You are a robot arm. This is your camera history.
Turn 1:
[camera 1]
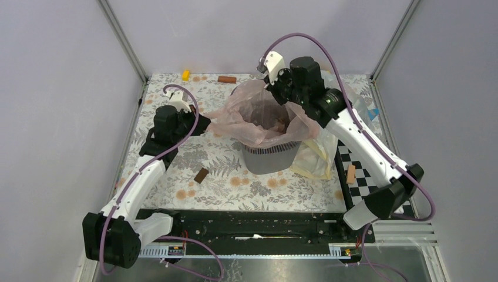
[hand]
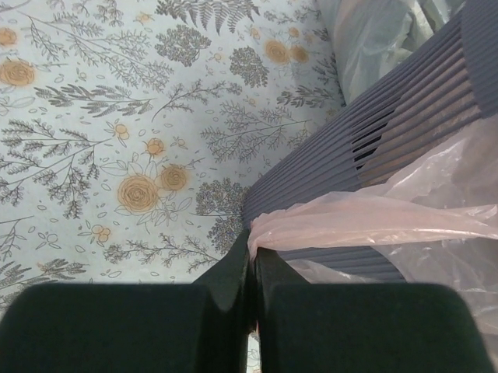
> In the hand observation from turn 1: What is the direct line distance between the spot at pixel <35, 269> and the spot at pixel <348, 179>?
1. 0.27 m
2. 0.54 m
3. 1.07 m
1
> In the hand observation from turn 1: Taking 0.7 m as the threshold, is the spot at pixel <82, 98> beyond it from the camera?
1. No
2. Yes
1
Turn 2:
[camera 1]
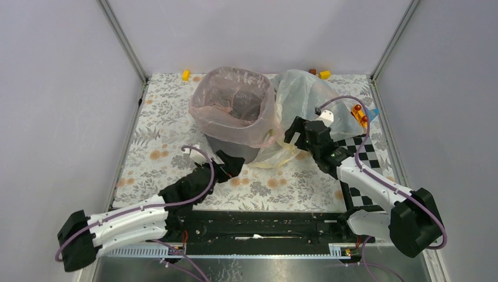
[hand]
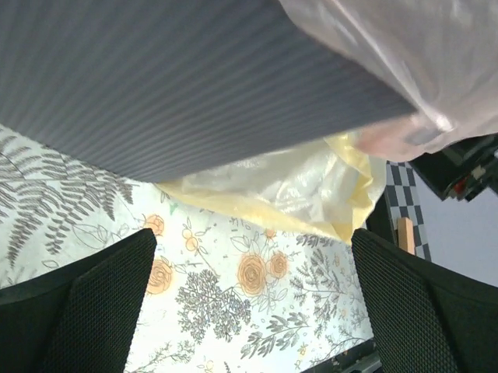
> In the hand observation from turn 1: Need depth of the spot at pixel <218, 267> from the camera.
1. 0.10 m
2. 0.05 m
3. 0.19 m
1
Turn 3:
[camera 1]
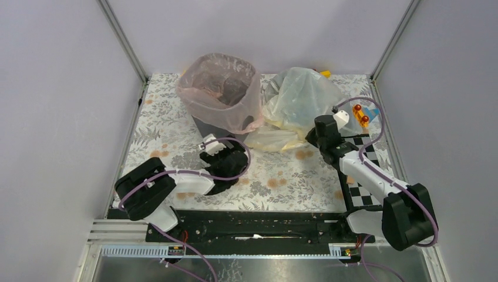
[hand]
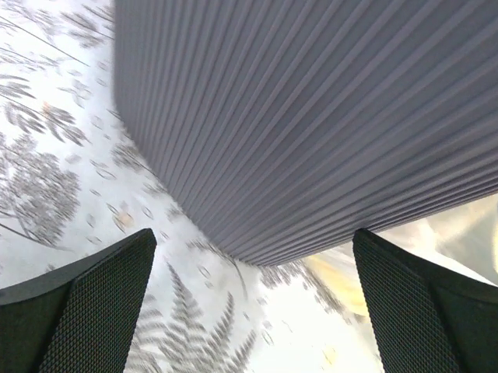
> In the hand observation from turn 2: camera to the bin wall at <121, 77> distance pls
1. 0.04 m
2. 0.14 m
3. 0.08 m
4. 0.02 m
2
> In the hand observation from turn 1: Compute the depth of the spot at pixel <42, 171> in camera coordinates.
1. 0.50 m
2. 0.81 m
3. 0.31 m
3
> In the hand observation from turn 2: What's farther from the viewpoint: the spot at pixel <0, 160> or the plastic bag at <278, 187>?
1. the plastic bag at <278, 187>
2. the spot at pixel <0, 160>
1
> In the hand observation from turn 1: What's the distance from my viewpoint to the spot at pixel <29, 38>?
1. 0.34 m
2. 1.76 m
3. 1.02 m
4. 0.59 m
1
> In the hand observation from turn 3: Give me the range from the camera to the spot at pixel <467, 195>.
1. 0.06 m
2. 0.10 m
2
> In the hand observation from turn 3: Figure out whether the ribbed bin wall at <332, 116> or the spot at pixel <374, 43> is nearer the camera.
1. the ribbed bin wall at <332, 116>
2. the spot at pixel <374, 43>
2
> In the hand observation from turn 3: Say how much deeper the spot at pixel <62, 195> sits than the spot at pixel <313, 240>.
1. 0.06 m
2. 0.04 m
2
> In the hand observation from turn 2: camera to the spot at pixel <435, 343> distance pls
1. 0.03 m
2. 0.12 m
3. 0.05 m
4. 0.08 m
4
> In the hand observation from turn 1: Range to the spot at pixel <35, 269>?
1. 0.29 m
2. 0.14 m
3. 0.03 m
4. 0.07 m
1
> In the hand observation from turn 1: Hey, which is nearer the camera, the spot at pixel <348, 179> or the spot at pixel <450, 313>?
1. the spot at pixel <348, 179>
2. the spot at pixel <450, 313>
2
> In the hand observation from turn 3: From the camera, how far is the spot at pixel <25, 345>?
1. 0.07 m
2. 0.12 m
1
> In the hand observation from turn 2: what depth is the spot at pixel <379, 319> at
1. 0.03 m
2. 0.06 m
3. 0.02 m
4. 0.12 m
4
